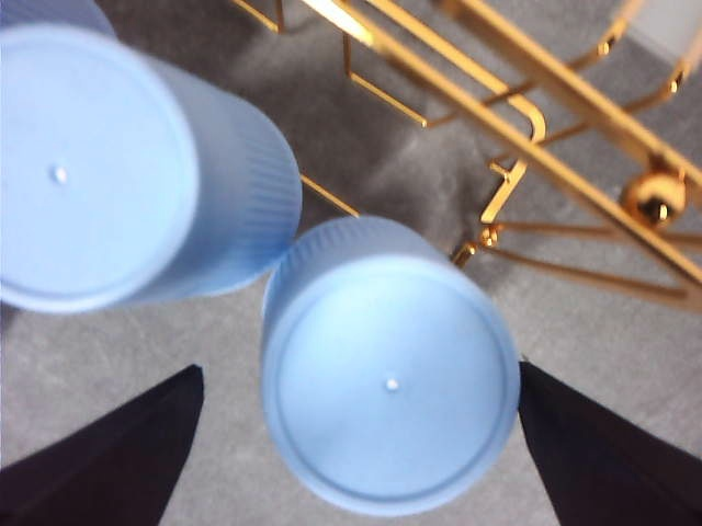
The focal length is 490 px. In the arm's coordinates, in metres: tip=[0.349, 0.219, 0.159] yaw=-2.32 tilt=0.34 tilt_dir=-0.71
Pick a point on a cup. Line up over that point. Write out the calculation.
Cup: pixel (391, 369)
Going straight down, the gripper lands at: (363, 380)
Error right in the picture ≈ 0.005 m
Error up in the picture ≈ 0.008 m
Picture right, in the arm's axes = (cos(yaw), sin(yaw)) = (cos(-2.32), sin(-2.32)) = (-0.681, -0.732)
Picture up, in the arm's axes = (-sin(yaw), cos(yaw)) = (0.732, -0.681)
Move = error right × picture right + error up × picture up = 0.005 × (-0.681, -0.732) + 0.008 × (0.732, -0.681) = (0.002, -0.009) m
Target = tip + move = (0.349, 0.219) + (0.002, -0.009) = (0.351, 0.210) m
Length of the move = √(0.002² + (-0.009)²) = 0.009 m
Lined up to begin with (within 0.02 m)? 0.009 < 0.02, so yes
